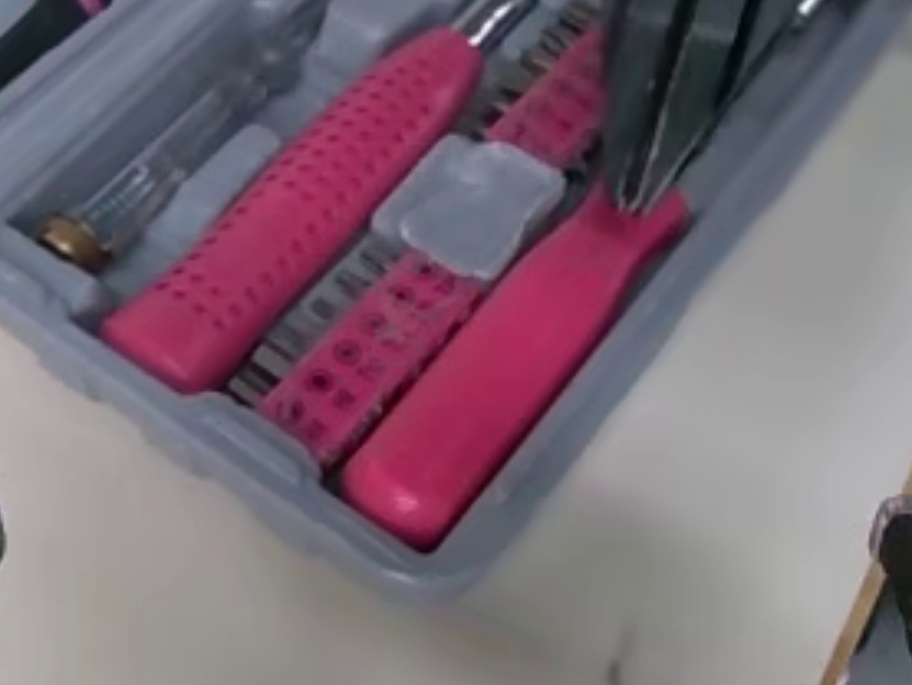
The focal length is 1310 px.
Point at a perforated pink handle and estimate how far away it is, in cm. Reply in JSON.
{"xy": [294, 199], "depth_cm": 25.1}
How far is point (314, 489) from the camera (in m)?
0.222
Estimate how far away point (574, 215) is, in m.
0.251
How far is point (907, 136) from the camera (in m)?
0.295
